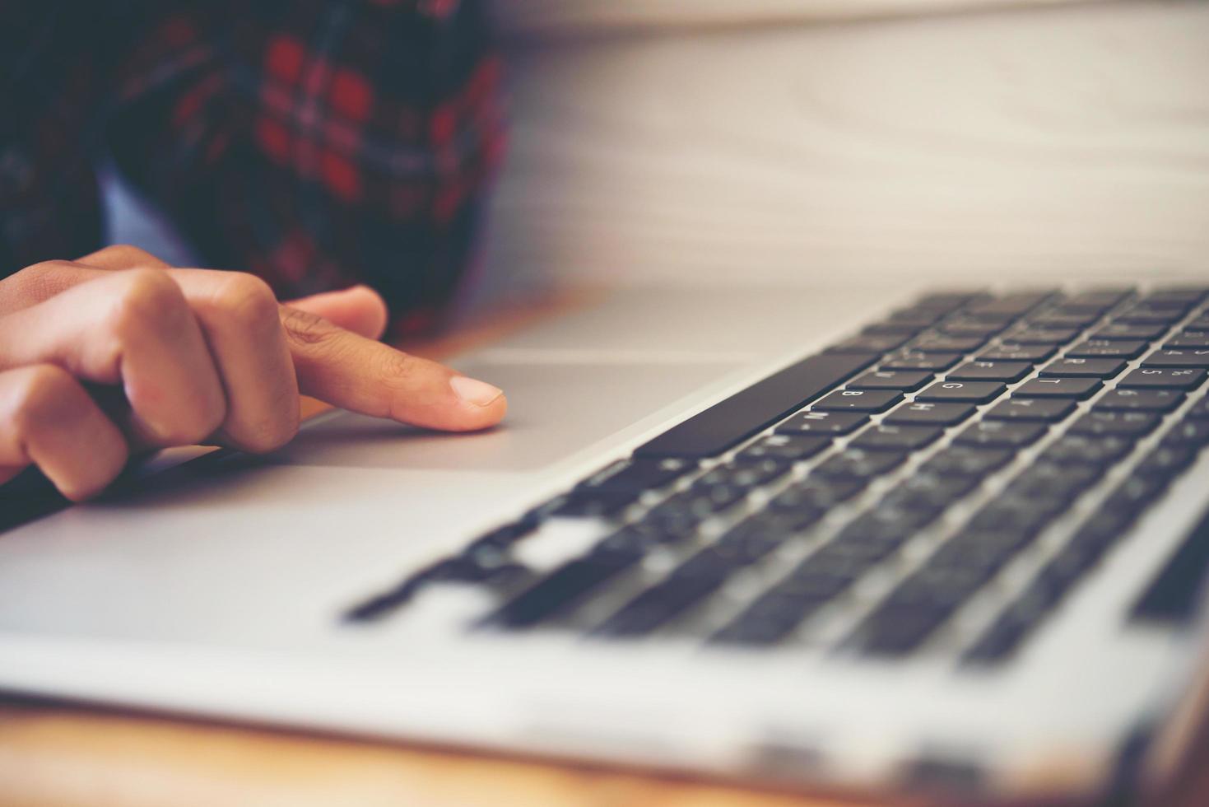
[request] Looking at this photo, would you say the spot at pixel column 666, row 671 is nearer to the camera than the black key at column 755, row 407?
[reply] yes
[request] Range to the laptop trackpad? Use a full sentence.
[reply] The laptop trackpad has a depth from the camera of 454 millimeters.
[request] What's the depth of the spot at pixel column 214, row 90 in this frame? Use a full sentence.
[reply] The distance between the lens and the spot at pixel column 214, row 90 is 658 millimeters.
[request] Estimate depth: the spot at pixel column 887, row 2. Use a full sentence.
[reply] The spot at pixel column 887, row 2 has a depth from the camera of 645 millimeters.
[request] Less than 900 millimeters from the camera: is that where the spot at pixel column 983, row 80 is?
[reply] yes
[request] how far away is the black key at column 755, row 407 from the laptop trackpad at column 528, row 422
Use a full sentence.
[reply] The 3D distance between the laptop trackpad at column 528, row 422 and the black key at column 755, row 407 comes to 64 millimeters.
